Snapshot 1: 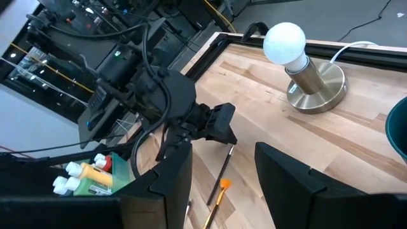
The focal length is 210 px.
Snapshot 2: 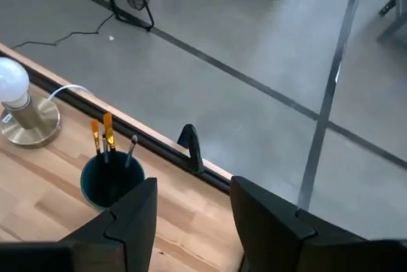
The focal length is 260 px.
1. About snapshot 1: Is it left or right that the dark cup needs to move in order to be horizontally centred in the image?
left
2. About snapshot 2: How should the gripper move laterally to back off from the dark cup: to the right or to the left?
right
